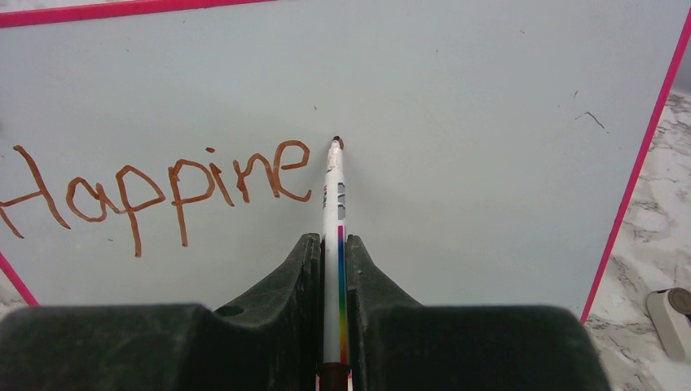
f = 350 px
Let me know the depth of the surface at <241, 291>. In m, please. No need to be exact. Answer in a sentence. That's 0.25 meters.
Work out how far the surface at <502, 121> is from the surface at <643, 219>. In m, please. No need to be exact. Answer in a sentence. I'd say 0.33 meters.
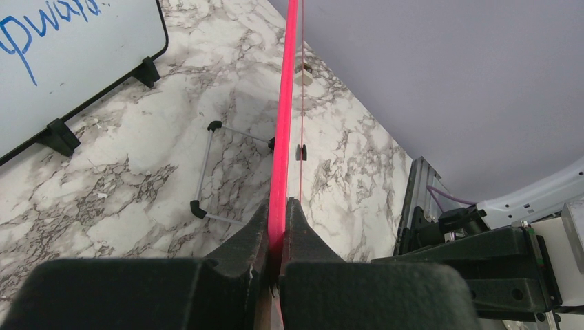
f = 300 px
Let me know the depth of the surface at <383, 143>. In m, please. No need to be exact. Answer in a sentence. That's 0.78 meters.
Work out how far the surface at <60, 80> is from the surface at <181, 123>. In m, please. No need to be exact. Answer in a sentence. I'd say 0.15 meters.
